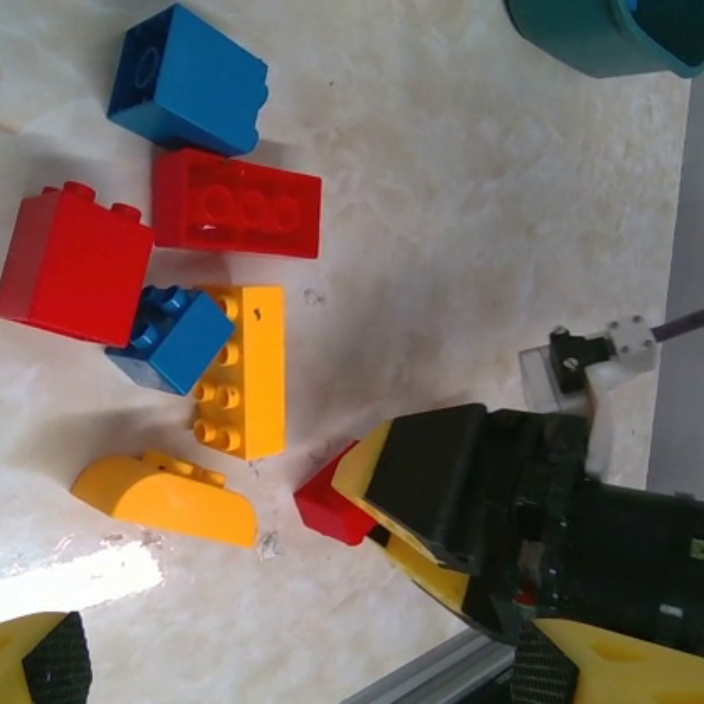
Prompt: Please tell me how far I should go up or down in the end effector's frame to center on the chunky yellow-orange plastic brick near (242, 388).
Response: 2.7 cm down

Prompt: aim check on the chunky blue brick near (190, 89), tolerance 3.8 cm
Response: no

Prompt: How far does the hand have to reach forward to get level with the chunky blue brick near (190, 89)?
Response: approx. 16.0 cm

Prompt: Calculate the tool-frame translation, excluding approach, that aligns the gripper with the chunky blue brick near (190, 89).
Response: 3.5 cm left, 7.1 cm up

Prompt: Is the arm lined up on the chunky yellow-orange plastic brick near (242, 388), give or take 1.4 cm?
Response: no

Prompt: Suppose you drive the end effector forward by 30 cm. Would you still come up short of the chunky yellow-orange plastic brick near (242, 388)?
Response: no

